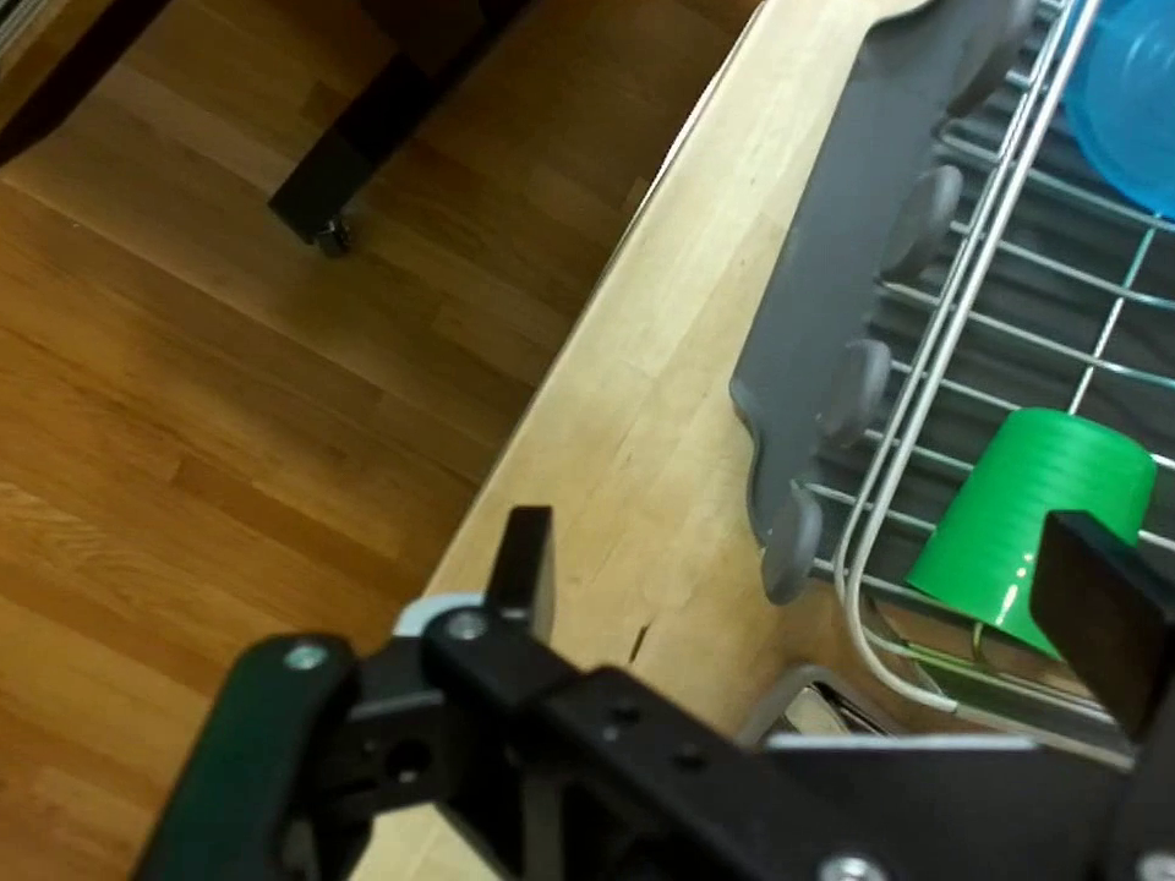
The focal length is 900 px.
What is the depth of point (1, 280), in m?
1.313
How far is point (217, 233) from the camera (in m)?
1.301
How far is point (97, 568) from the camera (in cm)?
140.7
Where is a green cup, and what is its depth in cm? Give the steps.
Position in the image: (1059, 463)
Edges: (984, 621), (1101, 426)
Apparent size = √((1101 - 984)² + (621 - 426)²) = 227 px
Actual size ≈ 8.6 cm
Distance from the camera = focal length × actual size / apparent size = 900 × 8.6 / 227 = 34.1 cm
